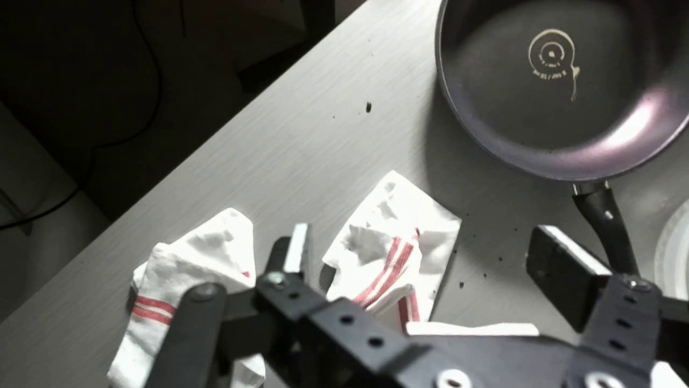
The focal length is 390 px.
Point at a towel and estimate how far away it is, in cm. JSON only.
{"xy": [209, 256], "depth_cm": 47.6}
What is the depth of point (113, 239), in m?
0.49
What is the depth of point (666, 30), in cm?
46.4
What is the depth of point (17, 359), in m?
0.51
